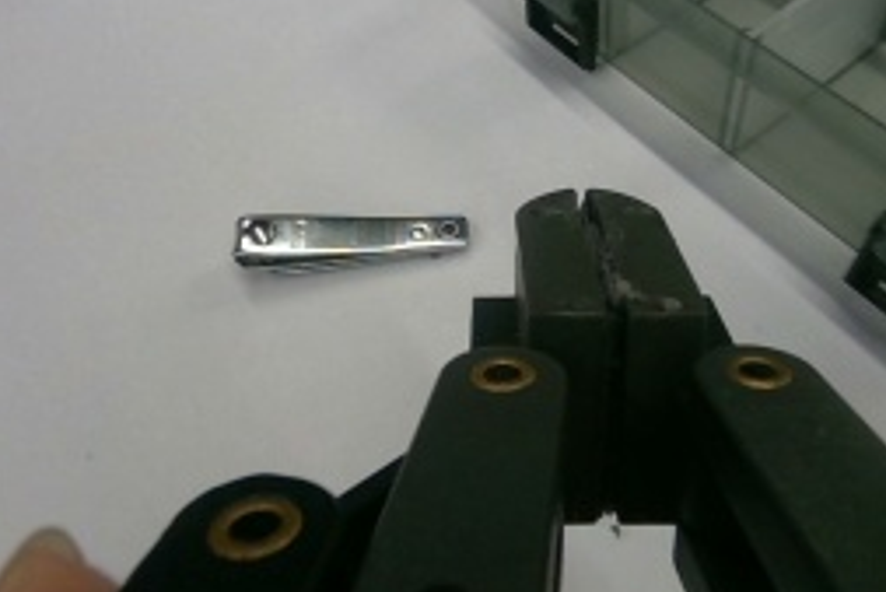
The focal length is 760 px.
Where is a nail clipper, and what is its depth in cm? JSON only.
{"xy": [351, 236], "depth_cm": 18.9}
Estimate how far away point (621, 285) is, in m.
0.08
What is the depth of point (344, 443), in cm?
16.7
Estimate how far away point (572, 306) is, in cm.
7.8
